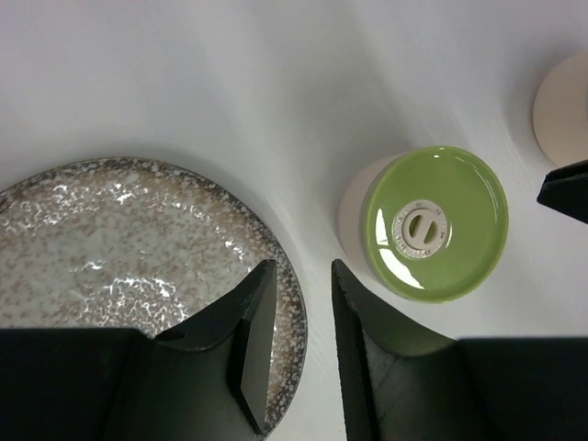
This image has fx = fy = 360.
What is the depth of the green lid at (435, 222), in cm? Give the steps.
True size ≈ 11.2 cm
Edges: (435, 146), (435, 301)
Size in pixels = 301 − 146 = 155 px
Distance from the camera = focal length × true size ÷ size in pixels = 360 × 11.2 ÷ 155 = 26.0 cm
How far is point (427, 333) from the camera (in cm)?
7.6
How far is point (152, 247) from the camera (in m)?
0.280
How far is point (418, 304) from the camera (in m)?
0.340
